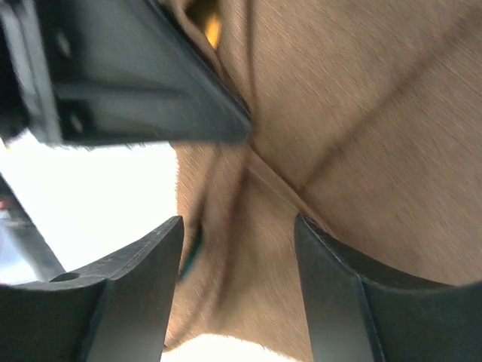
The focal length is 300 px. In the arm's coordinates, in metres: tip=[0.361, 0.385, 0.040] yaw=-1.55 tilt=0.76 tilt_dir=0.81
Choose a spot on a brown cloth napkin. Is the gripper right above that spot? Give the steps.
Brown cloth napkin: pixel (360, 90)
Going straight down, the gripper lands at: (258, 208)
Offset right in the image ≈ 0.046 m
Offset up in the image ≈ 0.064 m
Image right, in the arm's axes = (cos(yaw), sin(yaw)) = (cos(-1.55), sin(-1.55)) = (0.021, -1.000)
Image up, in the arm's axes = (-sin(yaw), cos(yaw)) = (1.000, 0.021)
Move = offset right × image right + offset up × image up = 0.046 × (0.021, -1.000) + 0.064 × (1.000, 0.021) = (0.065, -0.045) m
Target = tip + move = (0.361, 0.385) + (0.065, -0.045) = (0.426, 0.340) m
Distance to move = √(0.065² + (-0.045)²) = 0.079 m
Lined up (within 0.02 m)? 0.079 ≥ 0.02, so no
